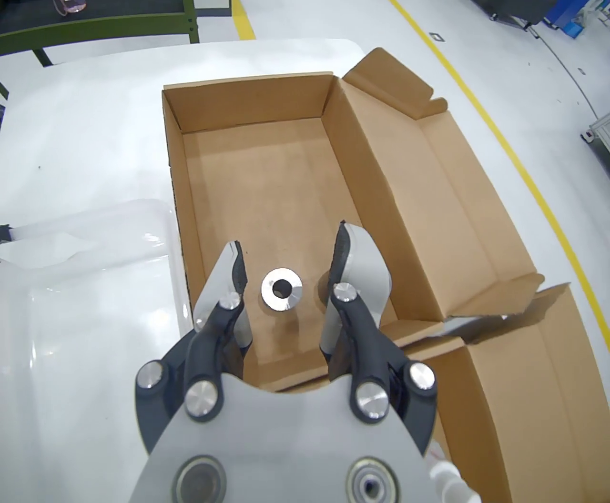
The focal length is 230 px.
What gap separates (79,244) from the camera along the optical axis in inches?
7.69

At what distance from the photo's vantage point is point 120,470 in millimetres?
191

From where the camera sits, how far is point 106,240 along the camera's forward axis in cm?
19.9

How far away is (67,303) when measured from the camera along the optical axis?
22.9 centimetres

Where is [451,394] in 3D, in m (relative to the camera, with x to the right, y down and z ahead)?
(0.160, 0.153, 0.219)

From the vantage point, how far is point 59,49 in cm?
99.9

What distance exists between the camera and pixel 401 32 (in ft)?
5.378

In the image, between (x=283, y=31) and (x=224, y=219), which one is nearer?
(x=224, y=219)

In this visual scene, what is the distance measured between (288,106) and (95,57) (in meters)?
0.330

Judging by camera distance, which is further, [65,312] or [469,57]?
[469,57]

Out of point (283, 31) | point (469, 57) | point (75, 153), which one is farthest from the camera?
point (469, 57)

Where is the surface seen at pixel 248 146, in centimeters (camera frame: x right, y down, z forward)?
(-6.5, -13.3, 31.0)

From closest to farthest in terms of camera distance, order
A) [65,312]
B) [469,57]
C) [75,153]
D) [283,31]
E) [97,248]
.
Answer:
[97,248] → [65,312] → [75,153] → [283,31] → [469,57]

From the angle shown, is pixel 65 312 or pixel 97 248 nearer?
pixel 97 248

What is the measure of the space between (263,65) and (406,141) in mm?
265

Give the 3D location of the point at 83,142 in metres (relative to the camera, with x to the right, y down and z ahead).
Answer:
(-0.281, -0.136, 0.289)

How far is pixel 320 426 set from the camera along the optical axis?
2.08 inches

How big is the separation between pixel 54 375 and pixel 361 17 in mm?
2443

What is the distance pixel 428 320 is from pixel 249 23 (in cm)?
188.5

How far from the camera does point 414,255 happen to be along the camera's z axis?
22.1cm

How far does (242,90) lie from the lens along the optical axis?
274 millimetres

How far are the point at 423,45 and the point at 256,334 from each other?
239.4cm

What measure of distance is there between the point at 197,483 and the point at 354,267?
0.270ft
